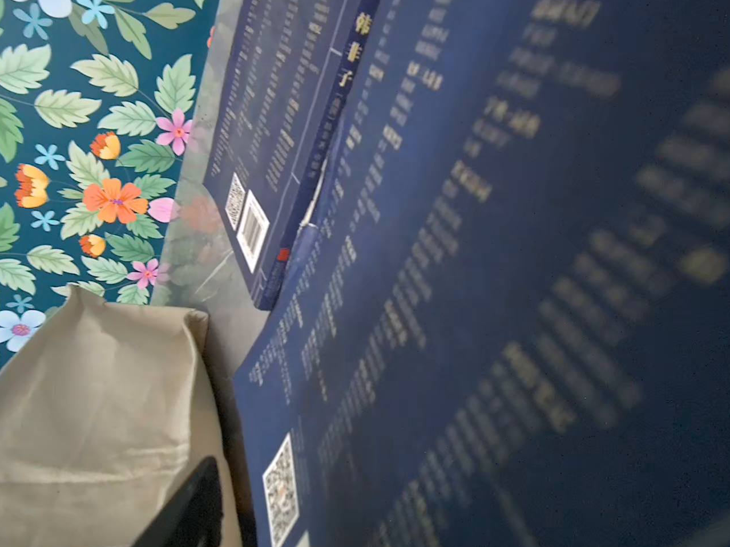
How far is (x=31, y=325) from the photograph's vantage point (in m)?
0.580

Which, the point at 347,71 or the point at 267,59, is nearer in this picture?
the point at 347,71

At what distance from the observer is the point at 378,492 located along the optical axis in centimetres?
9.9

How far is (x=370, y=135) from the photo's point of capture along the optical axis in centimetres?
11.7

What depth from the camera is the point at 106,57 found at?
16.45 inches

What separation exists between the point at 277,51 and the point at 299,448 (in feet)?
0.522

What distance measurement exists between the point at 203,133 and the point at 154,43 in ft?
0.414

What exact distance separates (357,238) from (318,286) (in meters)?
0.025

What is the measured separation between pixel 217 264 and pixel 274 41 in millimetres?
241

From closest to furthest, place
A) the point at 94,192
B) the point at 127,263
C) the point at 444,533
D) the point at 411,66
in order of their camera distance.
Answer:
1. the point at 444,533
2. the point at 411,66
3. the point at 94,192
4. the point at 127,263

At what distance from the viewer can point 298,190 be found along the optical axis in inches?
5.81

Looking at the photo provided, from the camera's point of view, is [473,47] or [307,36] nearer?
[473,47]

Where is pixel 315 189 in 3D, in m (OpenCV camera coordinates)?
(-0.019, -0.031, 0.146)

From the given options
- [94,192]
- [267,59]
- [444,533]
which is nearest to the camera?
[444,533]

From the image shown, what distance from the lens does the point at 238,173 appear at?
20.6 centimetres

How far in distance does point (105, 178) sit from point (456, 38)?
56.5cm

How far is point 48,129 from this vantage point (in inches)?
17.06

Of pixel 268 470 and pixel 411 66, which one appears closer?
pixel 411 66

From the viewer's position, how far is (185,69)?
464 mm

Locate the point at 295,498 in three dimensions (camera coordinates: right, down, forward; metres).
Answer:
(-0.024, 0.070, 0.129)

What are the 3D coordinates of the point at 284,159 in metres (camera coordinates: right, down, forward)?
(-0.034, -0.045, 0.159)

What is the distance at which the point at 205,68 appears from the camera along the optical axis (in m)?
0.434

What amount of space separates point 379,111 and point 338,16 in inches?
1.75
